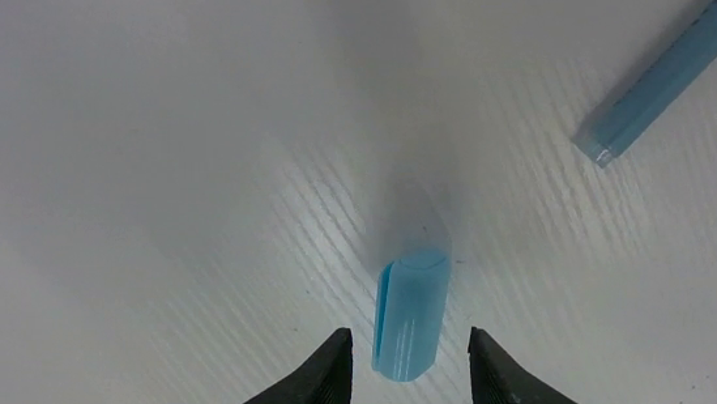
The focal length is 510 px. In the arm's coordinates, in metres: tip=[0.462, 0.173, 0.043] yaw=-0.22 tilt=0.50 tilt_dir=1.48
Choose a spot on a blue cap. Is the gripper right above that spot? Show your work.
Blue cap: at (413, 283)
Where the gripper would land: (413, 314)
Gap right in the picture: about 0.000 m
Gap up in the picture: about 0.010 m
Picture right, in the arm's axes = (cos(yaw), sin(yaw)) = (cos(-0.22), sin(-0.22)) = (0.976, -0.218)
Picture up, in the arm's axes = (-sin(yaw), cos(yaw)) = (0.218, 0.976)
Move = gap right * picture right + gap up * picture up = 0.000 * (0.976, -0.218) + 0.010 * (0.218, 0.976) = (0.002, 0.010) m
New position = tip + move = (0.462, 0.173) + (0.002, 0.010) = (0.464, 0.183) m
Distance to move = sqrt(0.002^2 + 0.010^2) = 0.010 m
Lined up (within 0.02 m)? 0.010 < 0.02, so yes
